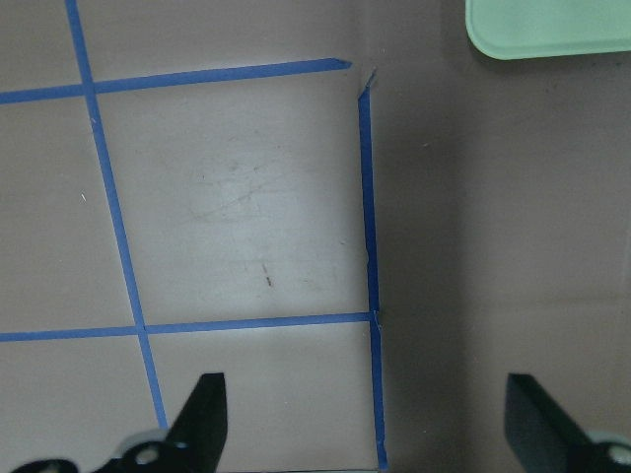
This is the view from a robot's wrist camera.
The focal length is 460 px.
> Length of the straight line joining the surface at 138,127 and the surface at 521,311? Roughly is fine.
About 40 cm.
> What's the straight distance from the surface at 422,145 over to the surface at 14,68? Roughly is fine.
About 37 cm.
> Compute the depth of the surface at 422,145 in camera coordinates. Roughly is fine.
About 41 cm.
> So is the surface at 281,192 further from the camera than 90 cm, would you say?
No.
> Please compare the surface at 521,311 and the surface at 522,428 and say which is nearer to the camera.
The surface at 522,428.
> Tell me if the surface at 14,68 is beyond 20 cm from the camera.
Yes.
